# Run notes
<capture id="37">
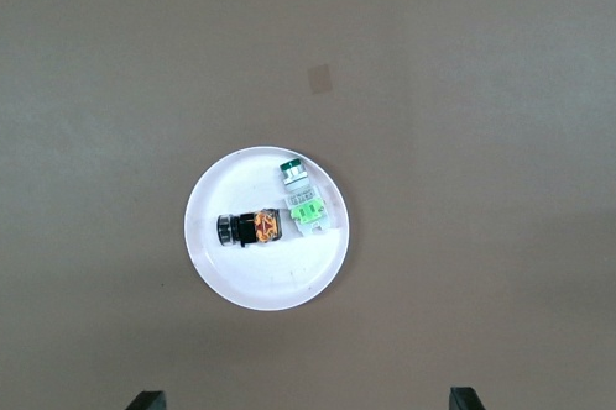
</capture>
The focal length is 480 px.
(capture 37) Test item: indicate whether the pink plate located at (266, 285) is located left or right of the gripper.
left

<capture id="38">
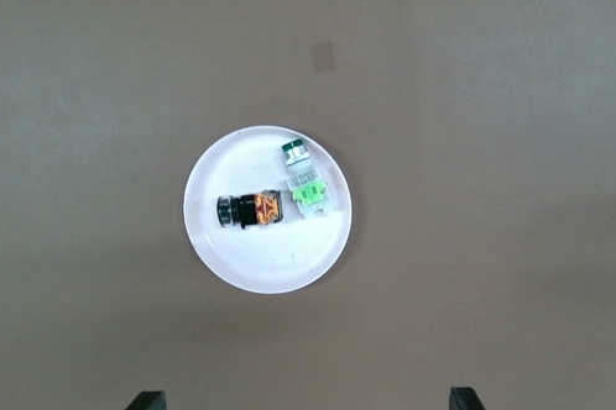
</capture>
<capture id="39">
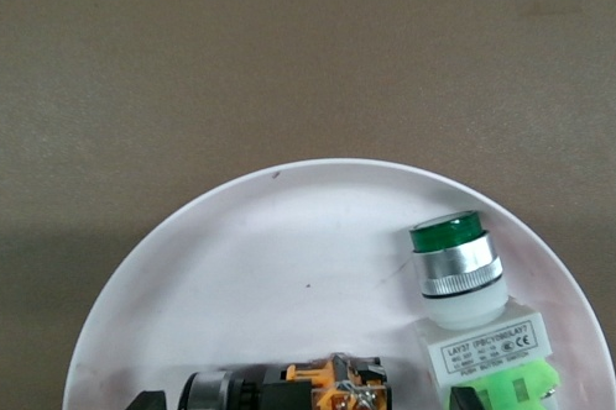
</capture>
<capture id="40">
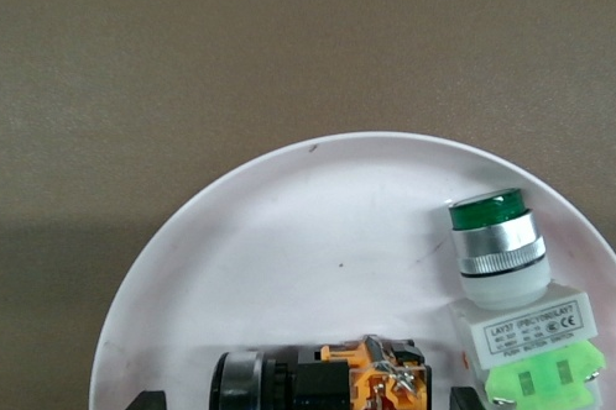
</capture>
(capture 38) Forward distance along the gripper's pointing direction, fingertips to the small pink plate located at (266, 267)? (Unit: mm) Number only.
382

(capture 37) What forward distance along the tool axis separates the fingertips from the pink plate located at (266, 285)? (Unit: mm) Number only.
388

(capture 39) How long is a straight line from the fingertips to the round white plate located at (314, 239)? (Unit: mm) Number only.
56

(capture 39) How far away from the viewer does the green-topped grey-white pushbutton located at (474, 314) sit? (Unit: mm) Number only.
148

